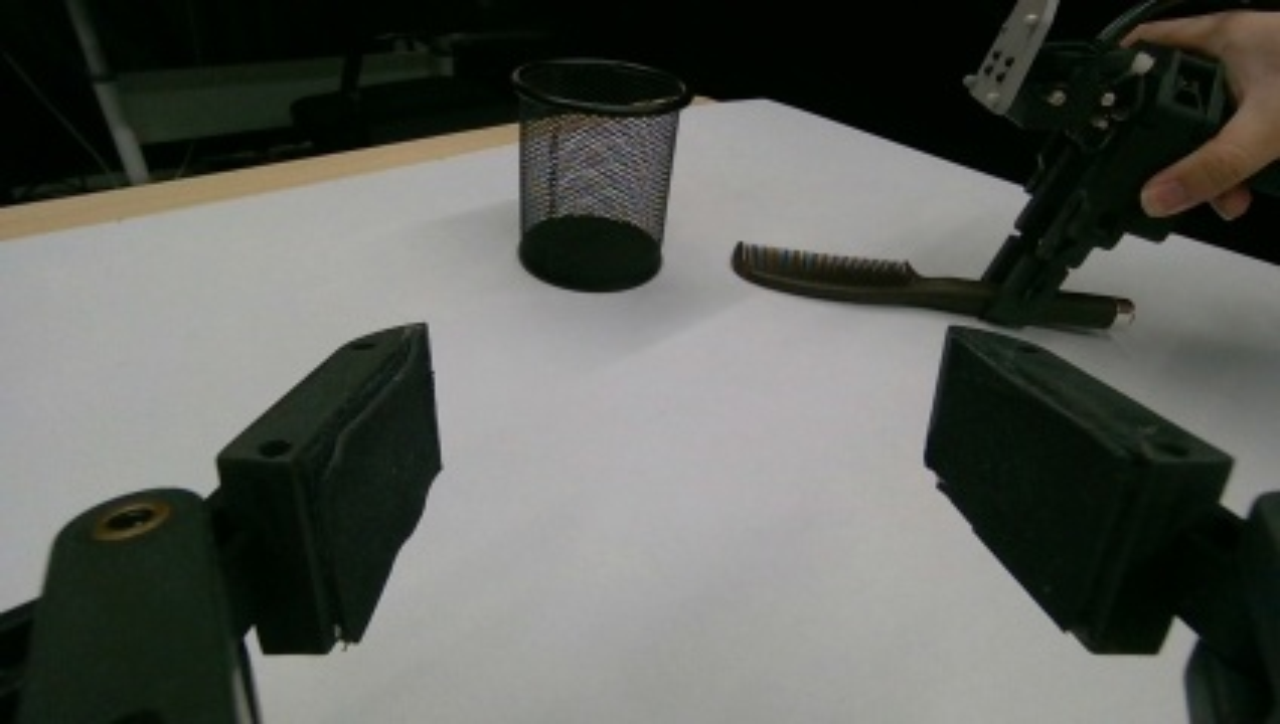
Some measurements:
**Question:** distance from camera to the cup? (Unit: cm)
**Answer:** 31.3 centimetres, roughly.

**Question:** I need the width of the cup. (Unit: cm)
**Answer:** The cup: about 7.5 centimetres.

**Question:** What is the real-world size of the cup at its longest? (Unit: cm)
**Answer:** It's about 12.6 centimetres long.

